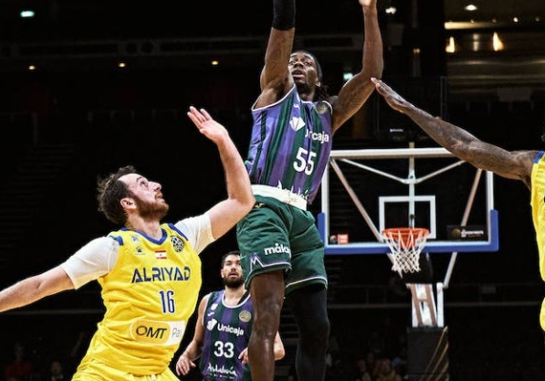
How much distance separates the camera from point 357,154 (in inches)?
584

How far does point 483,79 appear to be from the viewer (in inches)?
1415

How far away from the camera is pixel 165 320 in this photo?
22.7 ft

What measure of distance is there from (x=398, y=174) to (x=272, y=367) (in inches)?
308

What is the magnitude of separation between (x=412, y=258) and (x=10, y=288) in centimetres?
885

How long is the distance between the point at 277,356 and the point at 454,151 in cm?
210

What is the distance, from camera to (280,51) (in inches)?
304

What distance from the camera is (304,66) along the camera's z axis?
8.20 m

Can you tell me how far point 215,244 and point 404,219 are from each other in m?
10.8

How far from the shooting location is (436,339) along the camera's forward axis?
15.4m

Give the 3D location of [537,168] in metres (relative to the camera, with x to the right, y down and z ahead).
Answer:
(1.45, -0.12, 7.21)

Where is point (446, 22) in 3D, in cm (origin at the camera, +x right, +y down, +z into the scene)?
(457, -443, 3488)

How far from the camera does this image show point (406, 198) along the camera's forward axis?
15.3 metres

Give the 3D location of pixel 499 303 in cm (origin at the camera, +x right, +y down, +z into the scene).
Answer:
(416, 207, 2417)

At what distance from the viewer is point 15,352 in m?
22.3

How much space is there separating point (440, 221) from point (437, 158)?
741mm

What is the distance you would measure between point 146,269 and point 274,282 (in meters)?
1.11

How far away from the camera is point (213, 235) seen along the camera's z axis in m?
7.20
